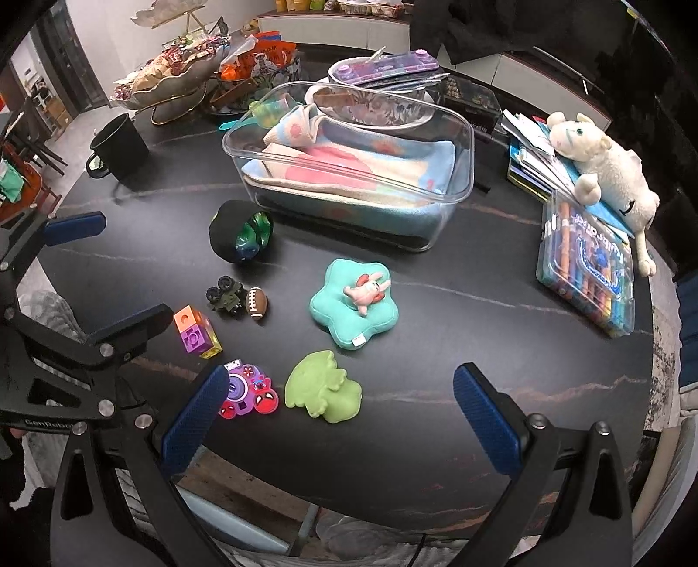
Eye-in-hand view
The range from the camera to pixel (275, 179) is 24.6 centimetres.
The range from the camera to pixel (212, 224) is 22.9 centimetres.
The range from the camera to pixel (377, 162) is 31.1 centimetres.
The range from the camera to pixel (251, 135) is 26.5 centimetres.
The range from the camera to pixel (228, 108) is 35.9 centimetres.
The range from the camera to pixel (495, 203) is 30.4 centimetres.
